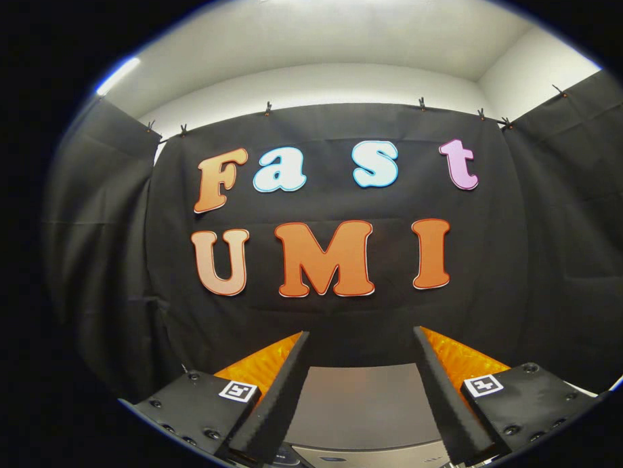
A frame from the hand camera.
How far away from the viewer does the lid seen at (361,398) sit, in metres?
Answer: Approx. 0.338 m
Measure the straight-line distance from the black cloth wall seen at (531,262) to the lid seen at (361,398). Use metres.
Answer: Approx. 1.040 m
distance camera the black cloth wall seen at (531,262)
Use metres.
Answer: Approx. 0.635 m
